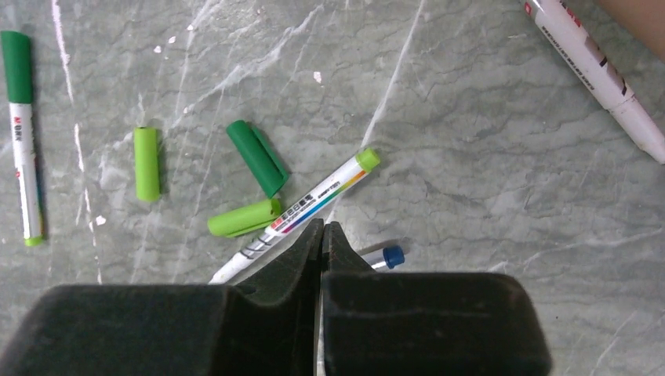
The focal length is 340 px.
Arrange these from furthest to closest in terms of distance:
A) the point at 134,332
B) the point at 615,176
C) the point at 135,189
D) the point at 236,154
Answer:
the point at 135,189
the point at 236,154
the point at 615,176
the point at 134,332

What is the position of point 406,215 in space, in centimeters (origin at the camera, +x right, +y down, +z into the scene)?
(3.3, 1.4, 16.6)

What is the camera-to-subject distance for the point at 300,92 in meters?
0.167

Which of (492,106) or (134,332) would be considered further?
(492,106)

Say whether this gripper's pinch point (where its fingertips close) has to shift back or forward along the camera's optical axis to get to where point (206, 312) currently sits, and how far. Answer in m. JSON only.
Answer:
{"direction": "back", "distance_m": 0.117}

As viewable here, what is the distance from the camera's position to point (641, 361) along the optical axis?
0.151 meters

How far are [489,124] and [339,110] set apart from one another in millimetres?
68

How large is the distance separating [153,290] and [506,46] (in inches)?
5.98

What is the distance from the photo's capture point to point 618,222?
5.56 inches

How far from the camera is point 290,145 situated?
175 mm

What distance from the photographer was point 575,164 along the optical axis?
5.55 inches

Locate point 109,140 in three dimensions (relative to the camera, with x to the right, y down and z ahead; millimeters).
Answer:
(-141, -28, 208)

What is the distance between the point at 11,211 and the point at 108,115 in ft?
0.422

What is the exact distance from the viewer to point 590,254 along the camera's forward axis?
0.482 feet

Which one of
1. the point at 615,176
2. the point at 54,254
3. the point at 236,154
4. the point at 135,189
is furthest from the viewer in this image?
the point at 54,254

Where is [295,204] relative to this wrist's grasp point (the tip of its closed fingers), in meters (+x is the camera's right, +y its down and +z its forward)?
(-0.016, -0.010, 0.024)

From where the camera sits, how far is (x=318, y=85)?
16.4cm

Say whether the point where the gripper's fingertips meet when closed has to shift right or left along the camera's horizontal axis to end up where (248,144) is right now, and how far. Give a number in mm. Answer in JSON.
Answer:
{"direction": "left", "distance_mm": 39}

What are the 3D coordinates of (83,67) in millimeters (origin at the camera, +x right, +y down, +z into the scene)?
(-152, -71, 201)

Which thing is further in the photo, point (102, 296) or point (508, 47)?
point (508, 47)

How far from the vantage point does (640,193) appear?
137mm

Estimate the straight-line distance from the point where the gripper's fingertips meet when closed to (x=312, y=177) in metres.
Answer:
0.036

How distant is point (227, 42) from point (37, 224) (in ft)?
0.640

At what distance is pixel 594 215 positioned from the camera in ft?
0.470

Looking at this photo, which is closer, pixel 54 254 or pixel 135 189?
pixel 135 189

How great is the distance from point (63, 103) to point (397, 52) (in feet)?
0.685

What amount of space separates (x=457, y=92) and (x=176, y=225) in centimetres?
17.5
